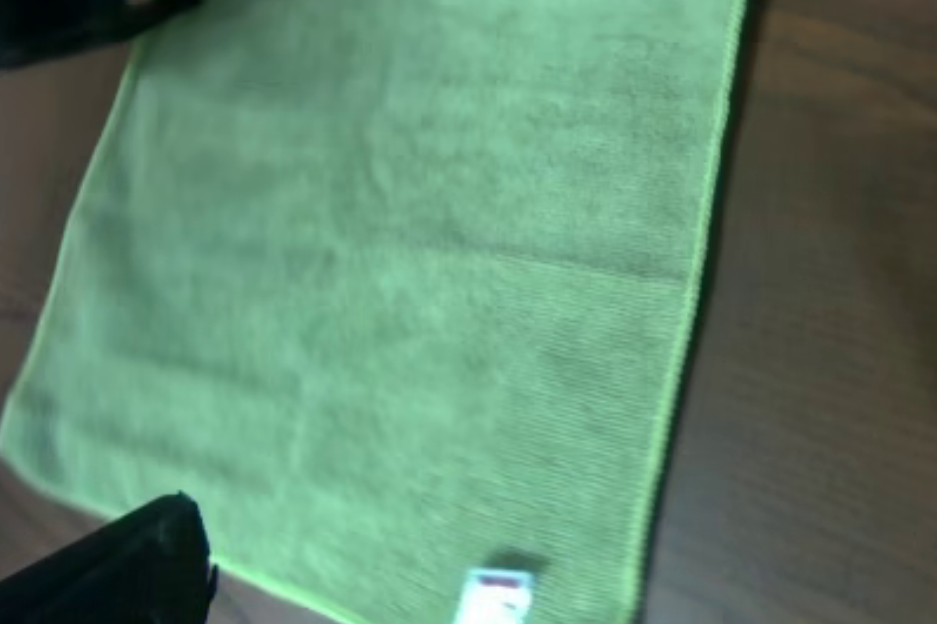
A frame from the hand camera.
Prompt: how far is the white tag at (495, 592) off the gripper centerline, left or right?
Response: left by 25 millimetres

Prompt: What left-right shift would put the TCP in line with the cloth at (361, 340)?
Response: left by 82 millimetres

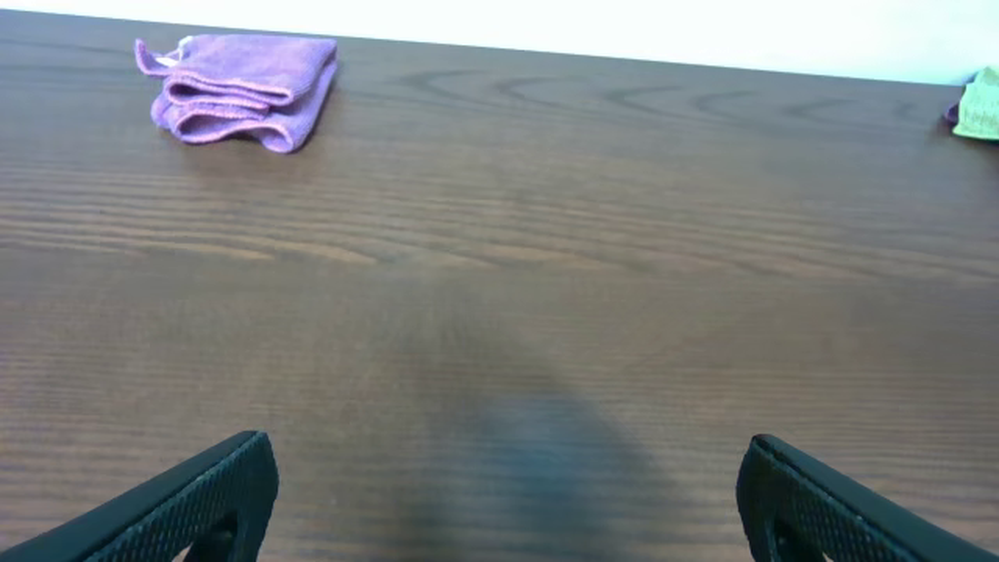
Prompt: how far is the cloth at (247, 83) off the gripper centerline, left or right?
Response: left by 186 millimetres

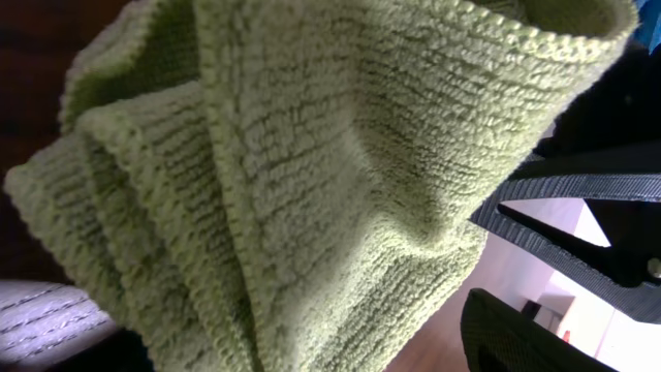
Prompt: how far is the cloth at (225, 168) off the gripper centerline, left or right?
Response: left by 15 millimetres

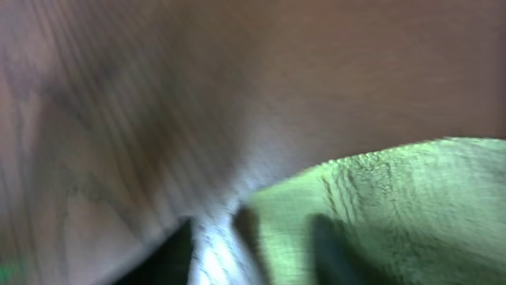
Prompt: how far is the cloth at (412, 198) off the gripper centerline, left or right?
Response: right by 54 millimetres

